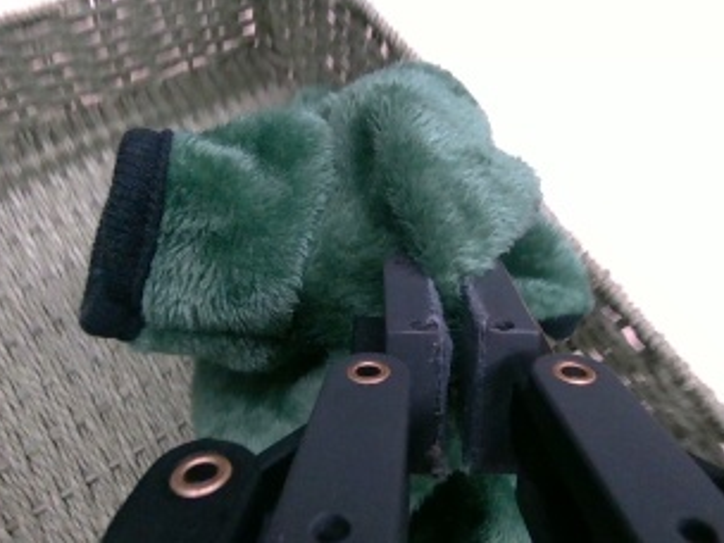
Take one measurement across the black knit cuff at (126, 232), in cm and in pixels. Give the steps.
Actual span ≈ 1.2 cm
Opposite edges: (98, 227), (157, 238)
Apparent span = √((157 - 98)² + (238 - 227)²) = 60 px
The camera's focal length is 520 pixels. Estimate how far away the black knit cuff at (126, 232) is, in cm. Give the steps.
Depth = focal length × actual span / apparent span = 520 × 1.2 / 60 = 10.4 cm
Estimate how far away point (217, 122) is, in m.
0.310
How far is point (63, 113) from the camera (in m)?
0.294
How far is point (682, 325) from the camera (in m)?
0.307
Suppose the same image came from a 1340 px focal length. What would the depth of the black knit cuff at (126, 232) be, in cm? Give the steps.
Depth = focal length × actual span / apparent span = 1340 × 1.2 / 60 = 26.8 cm
